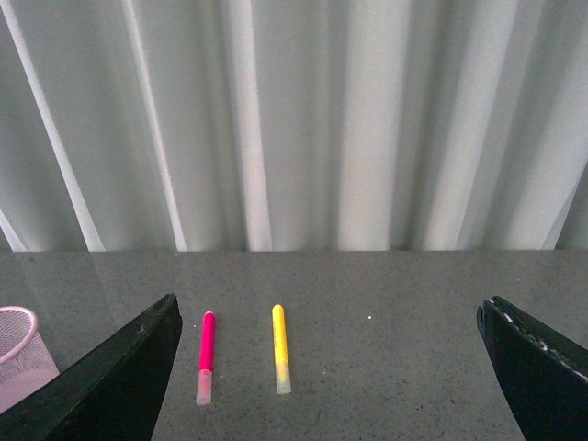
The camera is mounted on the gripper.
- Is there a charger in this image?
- No
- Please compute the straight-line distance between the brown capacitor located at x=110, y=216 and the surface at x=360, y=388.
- I don't see any brown capacitor in this image.
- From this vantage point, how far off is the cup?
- 14 in
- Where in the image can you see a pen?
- x=206, y=355
